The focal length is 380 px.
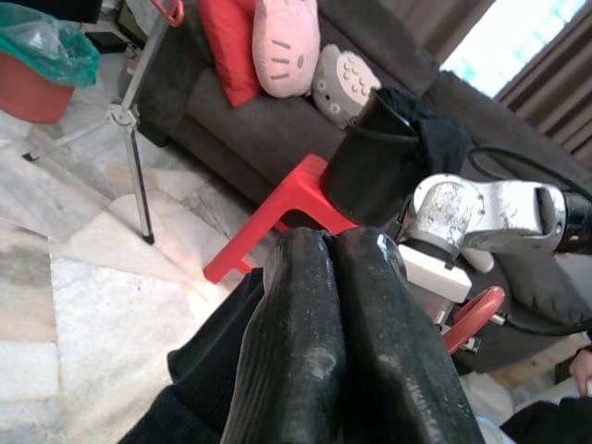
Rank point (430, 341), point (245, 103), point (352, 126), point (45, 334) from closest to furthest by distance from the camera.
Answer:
point (430, 341) → point (45, 334) → point (352, 126) → point (245, 103)

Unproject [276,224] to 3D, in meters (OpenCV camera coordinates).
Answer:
(-0.080, 0.015, 1.289)

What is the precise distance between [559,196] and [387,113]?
57.6 centimetres

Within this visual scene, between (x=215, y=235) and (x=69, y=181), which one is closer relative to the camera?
(x=69, y=181)

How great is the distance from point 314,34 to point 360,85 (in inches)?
9.92

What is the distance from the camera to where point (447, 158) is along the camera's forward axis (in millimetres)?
779

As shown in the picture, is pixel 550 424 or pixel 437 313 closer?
pixel 437 313

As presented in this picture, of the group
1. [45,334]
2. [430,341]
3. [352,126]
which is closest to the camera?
[430,341]

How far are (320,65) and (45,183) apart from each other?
0.983m

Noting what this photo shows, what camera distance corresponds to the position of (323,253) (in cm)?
7.8

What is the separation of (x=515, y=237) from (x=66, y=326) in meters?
0.847

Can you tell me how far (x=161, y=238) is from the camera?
1102 millimetres

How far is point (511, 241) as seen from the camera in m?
0.315

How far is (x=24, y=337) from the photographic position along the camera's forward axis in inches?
28.50

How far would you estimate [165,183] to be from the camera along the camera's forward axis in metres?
1.289

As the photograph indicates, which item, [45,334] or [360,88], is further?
[360,88]

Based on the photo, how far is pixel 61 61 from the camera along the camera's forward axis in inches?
39.46

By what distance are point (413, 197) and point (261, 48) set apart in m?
0.979

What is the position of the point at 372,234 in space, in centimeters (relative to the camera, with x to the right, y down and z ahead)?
(1.7, 0.3, 8.4)

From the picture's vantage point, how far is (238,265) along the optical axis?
1061 millimetres

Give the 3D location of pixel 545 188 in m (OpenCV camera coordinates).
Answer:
(0.209, -0.027, 0.313)

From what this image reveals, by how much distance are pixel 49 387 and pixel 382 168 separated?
80.6 cm

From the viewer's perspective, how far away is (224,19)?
110.3 centimetres
